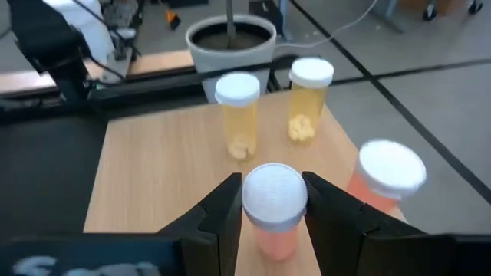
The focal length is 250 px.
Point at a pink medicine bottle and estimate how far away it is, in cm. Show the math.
Pixel: (273, 188)
Endpoints: (245, 211), (304, 211)
Span in pixels = 304 − 245 = 59 px
Actual span ≈ 2.2 cm
Depth = focal length × actual span ÷ span in pixels = 250 × 2.2 ÷ 59 = 9.3 cm
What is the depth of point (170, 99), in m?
0.485
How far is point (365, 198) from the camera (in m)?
0.114
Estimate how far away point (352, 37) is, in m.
2.444
